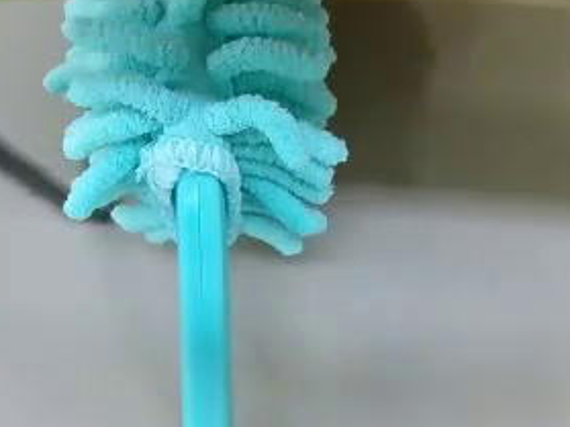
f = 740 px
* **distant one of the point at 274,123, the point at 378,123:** the point at 378,123
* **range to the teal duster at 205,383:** 5.2 inches
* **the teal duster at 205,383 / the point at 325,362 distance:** 3.9 inches
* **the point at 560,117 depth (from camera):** 9.6 inches
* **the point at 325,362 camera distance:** 9.0 inches
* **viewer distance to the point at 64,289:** 9.5 inches
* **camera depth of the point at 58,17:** 10.7 inches
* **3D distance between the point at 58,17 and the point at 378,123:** 5.0 inches
